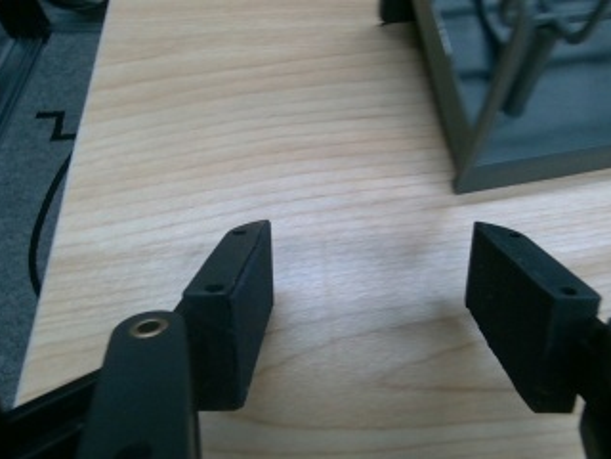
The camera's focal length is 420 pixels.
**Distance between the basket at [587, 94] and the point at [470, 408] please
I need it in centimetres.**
Approximately 10.8 centimetres.

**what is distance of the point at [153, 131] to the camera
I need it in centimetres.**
It's about 15.1 centimetres away.

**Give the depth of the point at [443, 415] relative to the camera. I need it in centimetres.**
It's 10.2 centimetres away.

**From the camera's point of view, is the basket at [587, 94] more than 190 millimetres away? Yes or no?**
no

